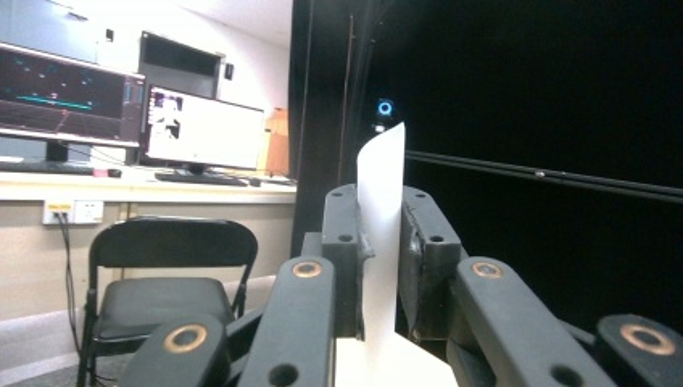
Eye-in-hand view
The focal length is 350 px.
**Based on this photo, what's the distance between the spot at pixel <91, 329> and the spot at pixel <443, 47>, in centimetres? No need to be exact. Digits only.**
160

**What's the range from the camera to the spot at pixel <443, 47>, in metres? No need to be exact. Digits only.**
1.49

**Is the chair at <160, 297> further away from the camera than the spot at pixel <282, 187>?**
no

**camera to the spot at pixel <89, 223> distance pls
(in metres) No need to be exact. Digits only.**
1.28

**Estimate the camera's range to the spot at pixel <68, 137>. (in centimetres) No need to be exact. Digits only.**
149

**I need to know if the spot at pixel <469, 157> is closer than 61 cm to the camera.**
no

